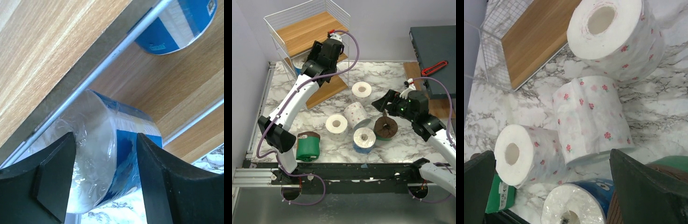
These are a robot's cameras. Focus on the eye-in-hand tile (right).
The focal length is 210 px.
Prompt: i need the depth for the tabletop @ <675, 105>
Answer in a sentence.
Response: The depth is 30.9 cm.

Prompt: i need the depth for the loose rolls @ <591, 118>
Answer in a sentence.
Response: The depth is 28.3 cm.

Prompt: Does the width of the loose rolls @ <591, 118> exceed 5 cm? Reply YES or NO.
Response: YES.

